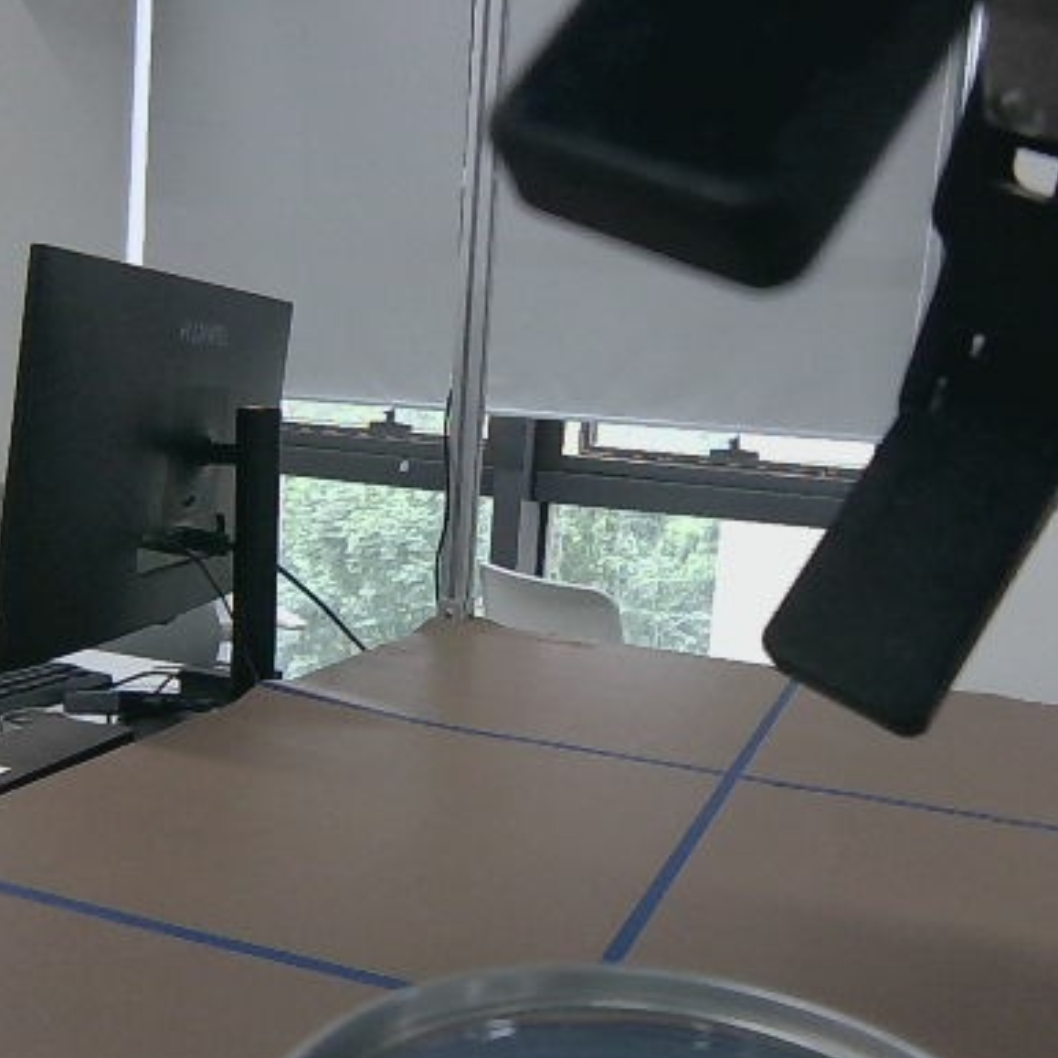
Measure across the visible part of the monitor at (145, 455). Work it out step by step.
True span ≈ 31.2 cm
Edges: (132, 631), (160, 273)
Apparent span = √((160 − 132)² + (631 − 273)²) = 359 px
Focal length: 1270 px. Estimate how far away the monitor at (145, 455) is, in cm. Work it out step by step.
Depth = focal length × true span ÷ apparent span = 1270 × 31.2 ÷ 359 = 110.4 cm
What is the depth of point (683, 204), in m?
0.140
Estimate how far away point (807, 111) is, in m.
0.135
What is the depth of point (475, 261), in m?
1.401
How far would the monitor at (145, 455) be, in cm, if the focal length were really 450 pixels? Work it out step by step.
Depth = focal length × true span ÷ apparent span = 450 × 31.2 ÷ 359 = 39.1 cm
